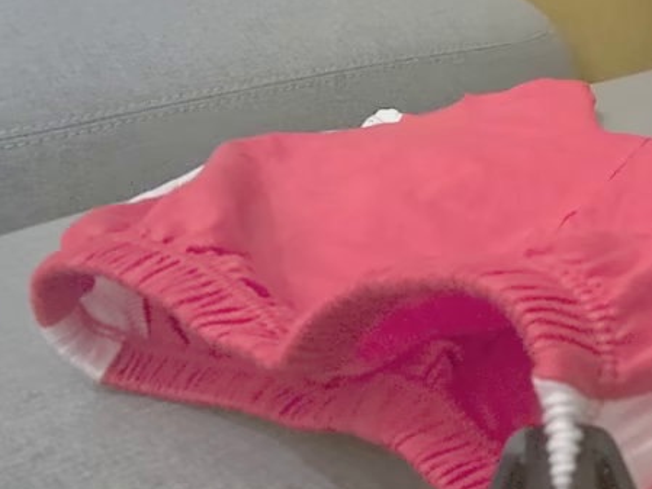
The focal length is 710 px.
- point (381, 227) depth beyond point (16, 421): 1.8 in.
- est. distance point (294, 52) to point (109, 482): 16.2 in.
- depth diff point (294, 52) - point (102, 402): 13.4 in.
